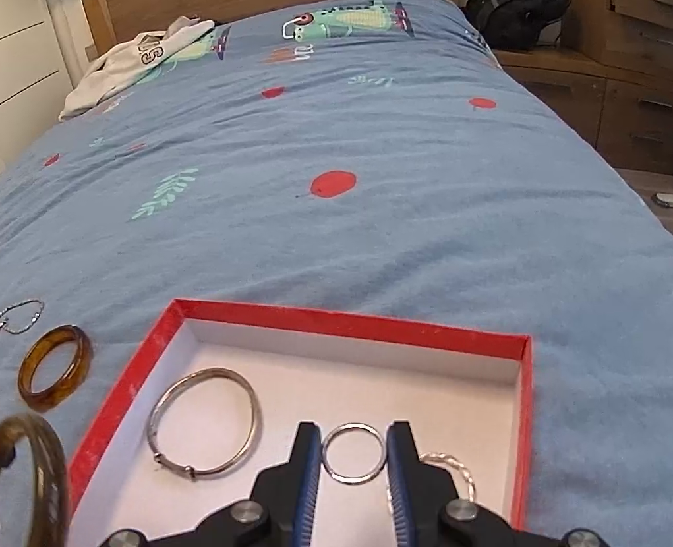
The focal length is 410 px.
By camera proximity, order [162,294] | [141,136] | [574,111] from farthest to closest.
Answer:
[574,111] → [141,136] → [162,294]

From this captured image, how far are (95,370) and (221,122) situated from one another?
45.0cm

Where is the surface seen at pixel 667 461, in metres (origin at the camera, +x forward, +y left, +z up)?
(0.135, -0.166, -0.087)

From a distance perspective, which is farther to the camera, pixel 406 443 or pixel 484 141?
pixel 484 141

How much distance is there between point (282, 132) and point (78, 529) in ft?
1.562

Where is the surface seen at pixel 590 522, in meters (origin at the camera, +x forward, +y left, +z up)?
(0.125, -0.111, -0.104)

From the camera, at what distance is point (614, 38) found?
0.978 meters

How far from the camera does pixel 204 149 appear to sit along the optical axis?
51.4 cm

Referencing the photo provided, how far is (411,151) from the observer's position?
1.360ft

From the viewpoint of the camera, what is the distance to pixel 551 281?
241 mm

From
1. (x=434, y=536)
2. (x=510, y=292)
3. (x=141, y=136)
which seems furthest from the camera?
(x=141, y=136)

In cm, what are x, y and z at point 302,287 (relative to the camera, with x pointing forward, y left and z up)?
(27.0, 2.3, -0.9)

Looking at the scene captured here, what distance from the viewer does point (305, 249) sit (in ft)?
1.002

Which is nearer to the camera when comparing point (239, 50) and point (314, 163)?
point (314, 163)

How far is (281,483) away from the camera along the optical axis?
8.4cm

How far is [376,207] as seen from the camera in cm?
33.4

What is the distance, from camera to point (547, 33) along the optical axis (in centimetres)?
127.7

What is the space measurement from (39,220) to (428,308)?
21.94 inches

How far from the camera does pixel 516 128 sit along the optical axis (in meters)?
0.458

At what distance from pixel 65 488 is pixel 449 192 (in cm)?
33.4

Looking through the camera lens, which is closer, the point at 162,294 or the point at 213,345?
the point at 213,345

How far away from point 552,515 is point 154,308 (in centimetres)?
28.7
